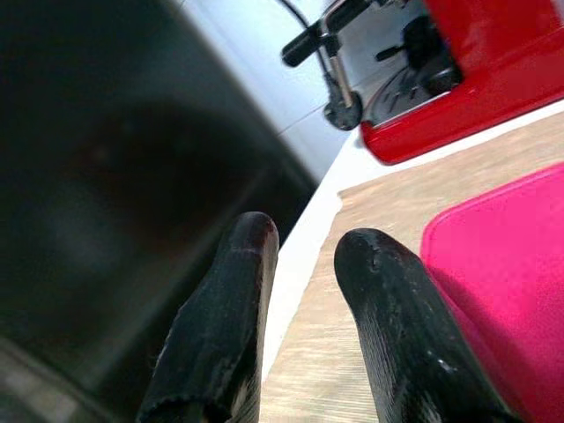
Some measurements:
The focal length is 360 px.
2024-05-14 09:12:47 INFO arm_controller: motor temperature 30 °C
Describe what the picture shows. A tilted view shows two black gripper fingers over a light brown surface, with a bright pink flat-topped object at the right, a glossy red appliance above it and a large dark panel at the left.
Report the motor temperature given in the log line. 30 °C
I'd like the distance from the camera to the point at (336, 62). Round it. Say it as you would aloud. thirty-five centimetres
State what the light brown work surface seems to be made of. It seems to be made of wood or a wood-look laminate.
From the camera's point of view, is the point at (546, 70) or the point at (560, 174) farther away? the point at (546, 70)
Would you say the pink lid near (493, 282) or the point at (472, 23) is farther from the camera? the point at (472, 23)
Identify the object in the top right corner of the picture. It is a shiny red appliance with black and metallic parts, possibly a coffee machine.
How far off is the point at (485, 219) from whoever took this picture? Round it. Say it as you would aloud. thirteen centimetres
